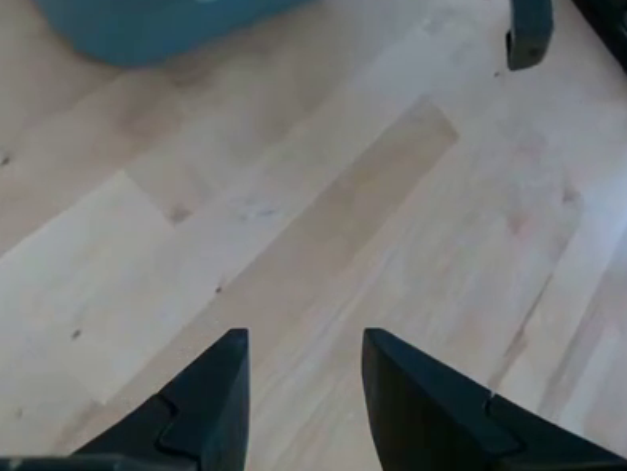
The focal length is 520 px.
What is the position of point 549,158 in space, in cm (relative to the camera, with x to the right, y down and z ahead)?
(21.8, -7.1, 51.1)

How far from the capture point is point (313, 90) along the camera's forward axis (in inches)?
15.33

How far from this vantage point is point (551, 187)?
49.9cm

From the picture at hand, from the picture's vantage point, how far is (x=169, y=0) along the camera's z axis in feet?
0.876

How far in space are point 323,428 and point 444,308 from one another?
0.135 metres

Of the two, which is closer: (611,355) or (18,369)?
(18,369)

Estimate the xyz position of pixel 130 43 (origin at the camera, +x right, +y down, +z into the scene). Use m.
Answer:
(-0.106, -0.110, 0.292)

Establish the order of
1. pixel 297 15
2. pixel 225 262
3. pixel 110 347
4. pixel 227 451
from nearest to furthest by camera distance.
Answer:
1. pixel 227 451
2. pixel 110 347
3. pixel 225 262
4. pixel 297 15

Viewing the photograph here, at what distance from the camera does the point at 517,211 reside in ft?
1.530

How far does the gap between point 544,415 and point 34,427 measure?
0.364 m

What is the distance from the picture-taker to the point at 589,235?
50.7 cm

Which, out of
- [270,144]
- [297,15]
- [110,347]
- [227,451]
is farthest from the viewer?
[297,15]

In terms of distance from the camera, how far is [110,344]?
0.877ft

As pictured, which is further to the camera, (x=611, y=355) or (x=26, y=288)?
(x=611, y=355)

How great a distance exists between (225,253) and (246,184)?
50 mm

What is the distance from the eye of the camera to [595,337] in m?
0.470

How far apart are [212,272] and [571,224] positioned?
35.3 centimetres

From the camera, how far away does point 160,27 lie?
28.8cm

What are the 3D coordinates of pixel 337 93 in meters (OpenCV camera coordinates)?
(0.017, -0.107, 0.400)

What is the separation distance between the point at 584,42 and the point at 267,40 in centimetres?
40.1

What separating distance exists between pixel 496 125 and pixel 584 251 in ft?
0.461

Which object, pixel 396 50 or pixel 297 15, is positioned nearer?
pixel 297 15

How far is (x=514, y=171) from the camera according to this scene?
0.479 metres
